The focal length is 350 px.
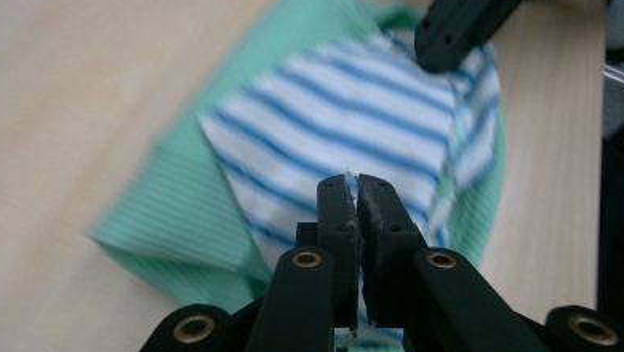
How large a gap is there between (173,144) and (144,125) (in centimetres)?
1.8

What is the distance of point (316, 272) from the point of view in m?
0.07

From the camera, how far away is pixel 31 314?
4.88 inches

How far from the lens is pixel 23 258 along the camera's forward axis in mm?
131

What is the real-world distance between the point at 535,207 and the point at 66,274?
0.20 m

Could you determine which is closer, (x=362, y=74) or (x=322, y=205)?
(x=322, y=205)

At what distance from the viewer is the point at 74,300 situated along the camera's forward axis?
0.13 metres

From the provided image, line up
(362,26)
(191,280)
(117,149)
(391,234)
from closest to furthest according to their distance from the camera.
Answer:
1. (391,234)
2. (191,280)
3. (117,149)
4. (362,26)

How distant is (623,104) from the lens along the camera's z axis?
1.05m

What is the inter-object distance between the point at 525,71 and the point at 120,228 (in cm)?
22.3

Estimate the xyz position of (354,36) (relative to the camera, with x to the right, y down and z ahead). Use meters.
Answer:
(0.021, -0.069, 0.173)

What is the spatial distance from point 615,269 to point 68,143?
304 millimetres

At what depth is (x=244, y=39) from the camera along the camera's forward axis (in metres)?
0.18

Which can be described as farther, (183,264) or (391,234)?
(183,264)

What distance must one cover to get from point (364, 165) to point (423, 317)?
0.07 metres

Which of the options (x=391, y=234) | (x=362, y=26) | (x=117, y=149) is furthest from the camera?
(x=362, y=26)

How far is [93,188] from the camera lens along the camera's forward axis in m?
0.14

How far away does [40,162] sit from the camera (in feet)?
0.48

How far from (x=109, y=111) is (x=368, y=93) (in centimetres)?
11.6

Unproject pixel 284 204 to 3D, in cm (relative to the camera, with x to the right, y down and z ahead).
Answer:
(-0.9, 0.9, 11.8)

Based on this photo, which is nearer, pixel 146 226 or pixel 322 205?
pixel 322 205

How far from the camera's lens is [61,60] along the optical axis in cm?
16.7

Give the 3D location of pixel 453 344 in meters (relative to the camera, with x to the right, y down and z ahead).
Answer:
(0.022, 0.026, 0.051)
